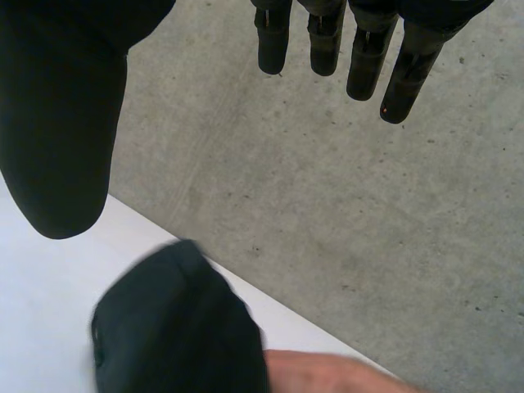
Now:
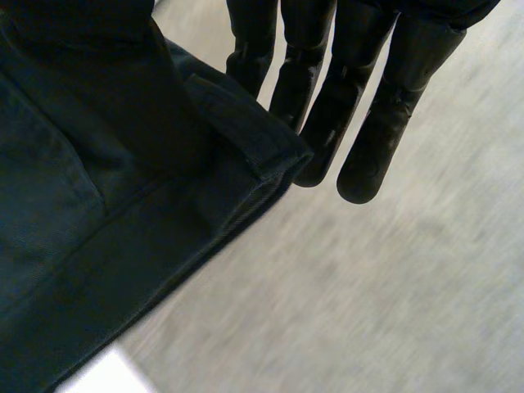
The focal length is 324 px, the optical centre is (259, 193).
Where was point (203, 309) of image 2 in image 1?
[220, 175]
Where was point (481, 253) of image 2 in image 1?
[463, 75]
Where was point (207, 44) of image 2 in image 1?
out of view
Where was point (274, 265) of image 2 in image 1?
[276, 123]
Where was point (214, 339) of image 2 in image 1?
[235, 196]
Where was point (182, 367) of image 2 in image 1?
[212, 224]
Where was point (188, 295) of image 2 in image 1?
[204, 165]
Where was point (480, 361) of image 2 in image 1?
[459, 168]
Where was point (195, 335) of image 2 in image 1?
[217, 197]
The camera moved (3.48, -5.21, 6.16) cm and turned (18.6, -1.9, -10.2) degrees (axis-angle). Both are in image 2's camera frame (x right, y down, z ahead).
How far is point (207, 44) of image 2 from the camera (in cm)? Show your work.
In image 1: out of view, so can't triangulate
Depth ~ 80.5 cm
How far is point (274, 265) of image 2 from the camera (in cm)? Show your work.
In image 1: (276, 123)
Lens distortion: small
Corrected for the turn = (276, 123) rotated by (-18.6, 1.9, 10.2) degrees = (289, 234)
Disparity in y = 234 - 265 = -31 px
Pixels from centre = 234 - 193 = 41 px
Depth = (focal length * move down - pixels from centre * move ahead) / disparity = (324 * (-5.21) - 41 * 6.16) / (-31) = (-1688.04 - 252.56) / (-31) = -1940.6 / (-31) = 62.6 cm
